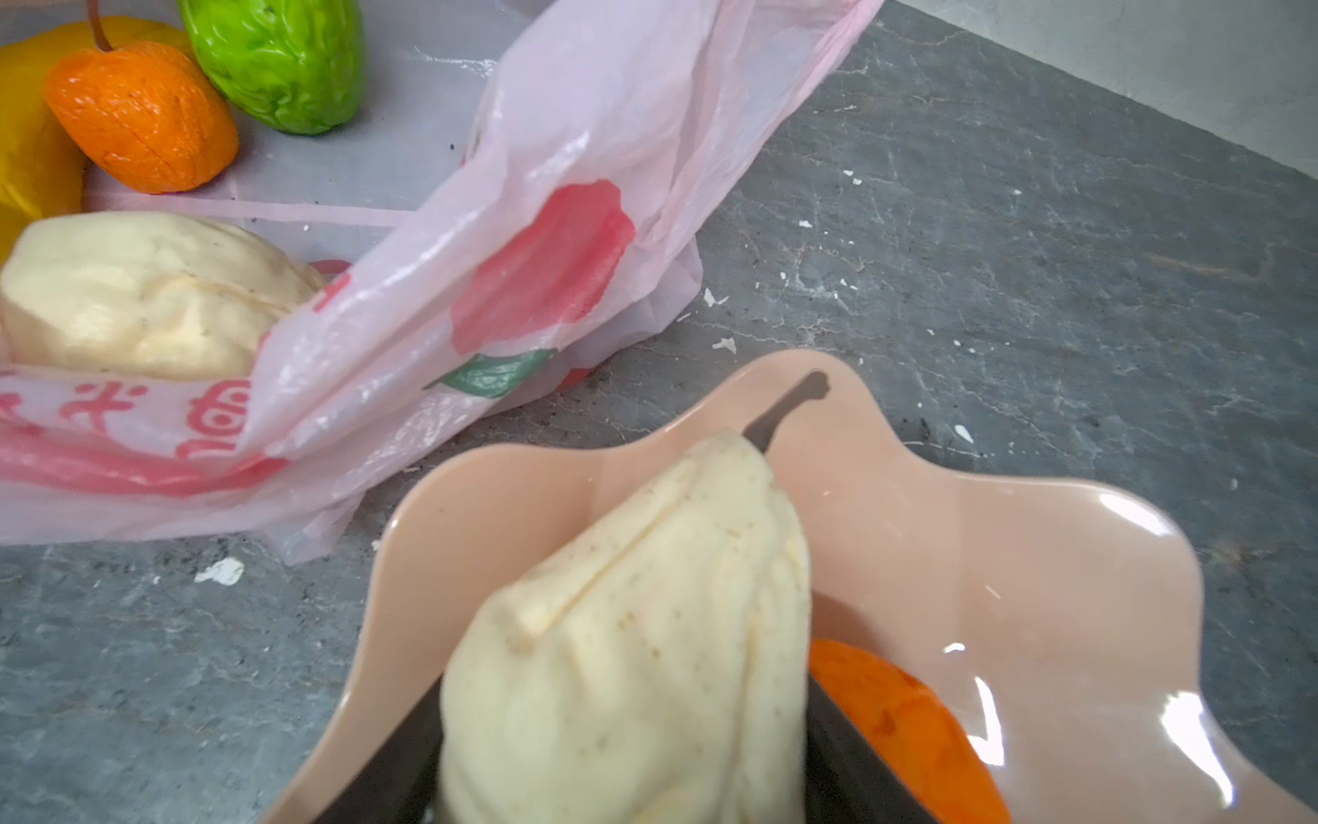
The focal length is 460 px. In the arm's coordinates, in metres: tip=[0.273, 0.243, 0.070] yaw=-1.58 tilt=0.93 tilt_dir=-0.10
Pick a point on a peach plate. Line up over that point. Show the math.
Peach plate: at (1023, 588)
Spot straight below the gripper: (624, 676)
Error right in the picture ≈ 0.117 m
Error up in the picture ≈ 0.019 m
Picture right, in the arm's axes = (cos(yaw), sin(yaw)) = (cos(-1.58), sin(-1.58)) = (-0.009, -1.000)
Picture up, in the arm's axes = (-sin(yaw), cos(yaw)) = (1.000, -0.009)
Move = error right * picture right + error up * picture up = 0.117 * (-0.009, -1.000) + 0.019 * (1.000, -0.009) = (0.018, -0.117) m
Goal = tip + move = (0.273, 0.243) + (0.018, -0.117) = (0.291, 0.126) m
Distance to move = sqrt(0.018^2 + (-0.117)^2) = 0.118 m
Lined up before the move (within 0.02 m)? 0.118 >= 0.02, so no
